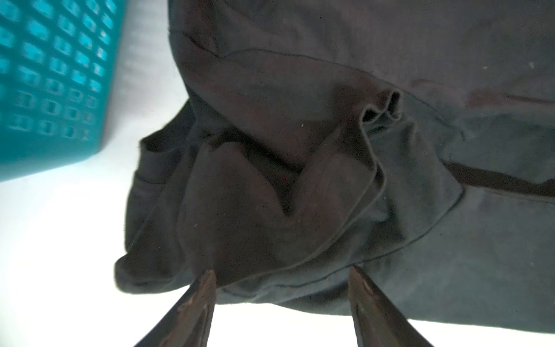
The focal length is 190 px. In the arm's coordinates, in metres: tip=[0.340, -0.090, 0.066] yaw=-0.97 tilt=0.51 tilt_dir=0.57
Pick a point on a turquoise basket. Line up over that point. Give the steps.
Turquoise basket: pixel (58, 36)
Going straight down, the gripper lands at: (275, 244)
Gap right in the picture ≈ -0.116 m
Gap up in the picture ≈ 0.118 m
Picture right, in the arm's axes = (cos(yaw), sin(yaw)) = (cos(-0.97), sin(-0.97)) = (0.565, -0.825)
Picture up, in the arm's axes = (-sin(yaw), cos(yaw)) = (0.825, 0.565)
Move = gap right × picture right + gap up × picture up = -0.116 × (0.565, -0.825) + 0.118 × (0.825, 0.565) = (0.032, 0.162) m
Goal = tip + move = (0.340, -0.090) + (0.032, 0.162) = (0.372, 0.072) m
Distance to move = √(0.032² + 0.162²) = 0.165 m
Lined up before moving (within 0.02 m)? 0.165 ≥ 0.02, so no
